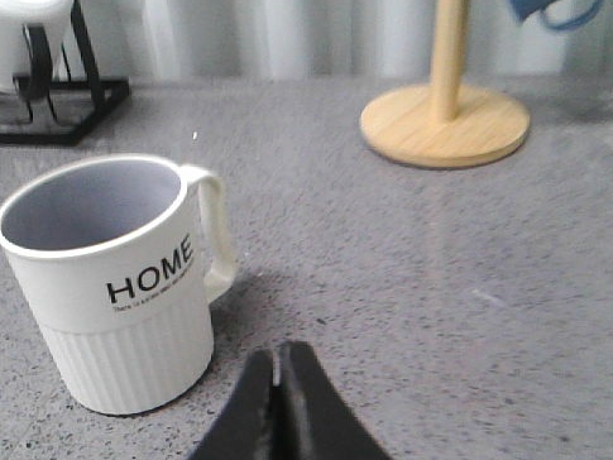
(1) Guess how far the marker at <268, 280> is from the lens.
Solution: I don't see the marker anywhere in the frame.
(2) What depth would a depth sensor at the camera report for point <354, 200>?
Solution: Close to 434mm.
